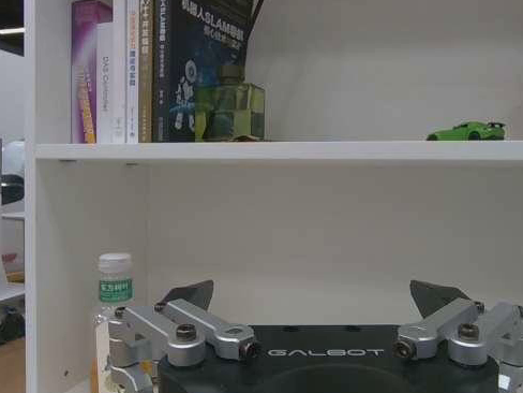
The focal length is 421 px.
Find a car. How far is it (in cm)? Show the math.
Pixel: (466, 131)
Endpoints: (432, 132), (506, 130)
Apparent span = sqrt((506 - 432)^2 + (132 - 130)^2) = 74 px
Actual span ≈ 7.5 cm
Distance = focal length * actual span / apparent span = 421 * 7.5 / 74 = 42.7 cm
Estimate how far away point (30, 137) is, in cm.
53.2
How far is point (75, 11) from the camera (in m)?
0.579
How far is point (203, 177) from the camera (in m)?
0.724
